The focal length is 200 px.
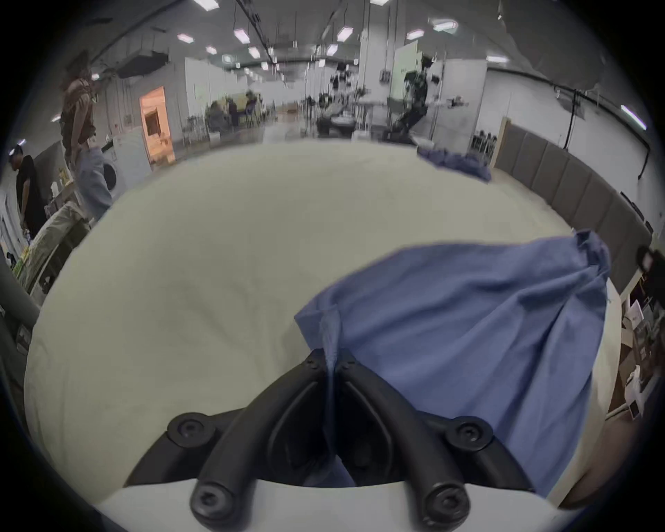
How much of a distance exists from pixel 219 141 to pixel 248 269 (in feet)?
17.751

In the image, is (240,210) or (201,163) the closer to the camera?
(240,210)

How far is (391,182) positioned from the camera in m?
0.389

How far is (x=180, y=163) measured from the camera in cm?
59.1

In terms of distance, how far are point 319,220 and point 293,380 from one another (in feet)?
0.718

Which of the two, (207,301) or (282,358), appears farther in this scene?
(207,301)

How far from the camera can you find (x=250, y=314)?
161mm

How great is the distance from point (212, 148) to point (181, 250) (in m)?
4.560

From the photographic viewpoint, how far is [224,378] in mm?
119

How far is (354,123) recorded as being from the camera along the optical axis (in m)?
3.205

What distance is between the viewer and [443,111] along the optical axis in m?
2.192

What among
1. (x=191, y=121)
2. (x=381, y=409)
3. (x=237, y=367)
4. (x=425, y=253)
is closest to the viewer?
(x=381, y=409)

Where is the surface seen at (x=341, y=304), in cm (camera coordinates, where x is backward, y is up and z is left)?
(-15.8, -3.1, -0.7)

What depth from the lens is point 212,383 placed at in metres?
0.114

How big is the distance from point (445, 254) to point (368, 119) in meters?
4.238

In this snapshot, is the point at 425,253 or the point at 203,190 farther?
the point at 203,190

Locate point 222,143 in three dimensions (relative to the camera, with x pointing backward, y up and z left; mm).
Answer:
(-3491, 2857, 2524)

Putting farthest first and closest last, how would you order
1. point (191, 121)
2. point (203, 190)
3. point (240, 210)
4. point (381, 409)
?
point (191, 121) > point (203, 190) > point (240, 210) > point (381, 409)

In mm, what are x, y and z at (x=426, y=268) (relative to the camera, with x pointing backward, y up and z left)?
(-193, -2, -99)

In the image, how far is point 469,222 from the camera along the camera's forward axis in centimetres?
29.9

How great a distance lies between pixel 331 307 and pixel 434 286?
0.316ft

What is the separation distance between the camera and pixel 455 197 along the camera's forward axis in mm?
373

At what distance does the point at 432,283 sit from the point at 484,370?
94 mm
